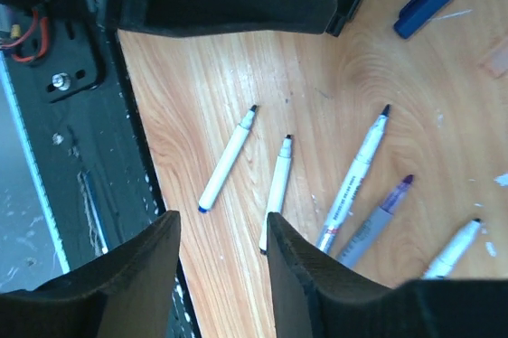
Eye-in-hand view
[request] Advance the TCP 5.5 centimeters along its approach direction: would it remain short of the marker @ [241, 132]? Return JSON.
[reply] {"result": true}
